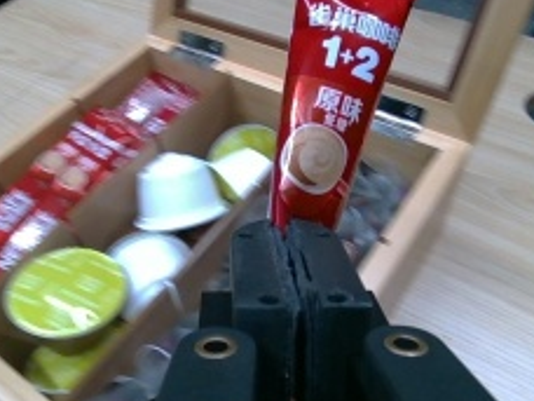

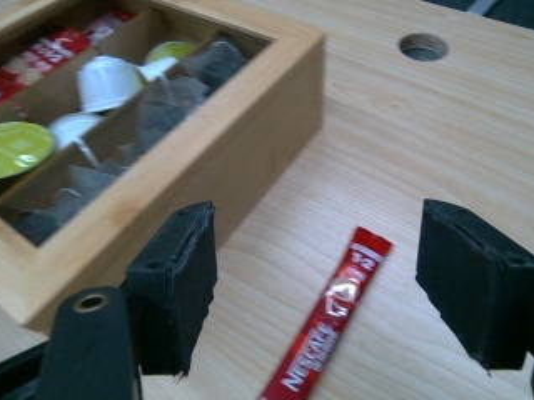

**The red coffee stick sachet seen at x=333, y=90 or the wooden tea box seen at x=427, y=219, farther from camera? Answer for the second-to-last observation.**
the wooden tea box

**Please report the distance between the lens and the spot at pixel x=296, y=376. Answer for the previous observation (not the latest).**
7.9 cm

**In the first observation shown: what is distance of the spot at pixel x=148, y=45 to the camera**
34.9 cm

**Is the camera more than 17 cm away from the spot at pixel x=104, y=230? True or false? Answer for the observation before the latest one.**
true

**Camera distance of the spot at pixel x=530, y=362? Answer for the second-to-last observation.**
26.7 cm

